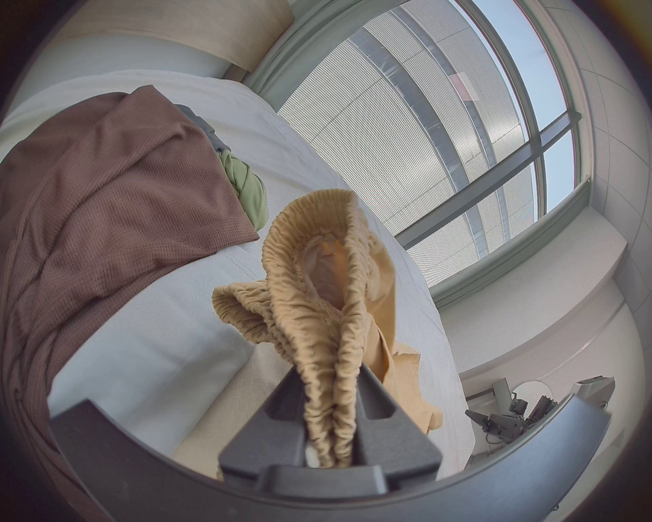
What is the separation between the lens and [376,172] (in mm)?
1112

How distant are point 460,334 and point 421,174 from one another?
168.4 centimetres

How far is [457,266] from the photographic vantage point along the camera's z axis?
1.57 metres

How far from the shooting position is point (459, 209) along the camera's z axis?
1.15 meters

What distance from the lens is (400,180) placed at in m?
1.14

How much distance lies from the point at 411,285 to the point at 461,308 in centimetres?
141.8

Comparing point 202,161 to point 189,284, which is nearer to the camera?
point 189,284

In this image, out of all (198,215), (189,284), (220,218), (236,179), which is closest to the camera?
(189,284)

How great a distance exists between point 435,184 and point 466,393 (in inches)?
94.58

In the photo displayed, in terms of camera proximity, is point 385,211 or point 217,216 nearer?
point 217,216

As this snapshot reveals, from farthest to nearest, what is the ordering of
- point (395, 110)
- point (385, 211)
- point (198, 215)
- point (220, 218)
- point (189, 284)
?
1. point (385, 211)
2. point (395, 110)
3. point (220, 218)
4. point (198, 215)
5. point (189, 284)

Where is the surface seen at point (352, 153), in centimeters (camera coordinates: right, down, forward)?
(17.4, -69.1, 102.4)

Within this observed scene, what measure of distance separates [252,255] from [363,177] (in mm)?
1160

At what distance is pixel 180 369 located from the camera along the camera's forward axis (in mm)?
84

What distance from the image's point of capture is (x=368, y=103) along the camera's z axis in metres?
0.81

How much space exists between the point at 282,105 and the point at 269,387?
1.19 meters

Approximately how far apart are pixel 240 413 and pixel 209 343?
0.07 meters

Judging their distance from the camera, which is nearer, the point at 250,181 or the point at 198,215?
the point at 198,215

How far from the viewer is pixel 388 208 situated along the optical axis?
4.263ft

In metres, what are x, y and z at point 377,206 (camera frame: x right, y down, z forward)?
(0.393, -0.415, 1.289)

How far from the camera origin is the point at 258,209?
221 millimetres

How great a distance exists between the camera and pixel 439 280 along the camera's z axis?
66.84 inches

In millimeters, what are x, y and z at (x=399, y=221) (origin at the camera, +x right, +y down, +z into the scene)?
(612, -332, 1382)
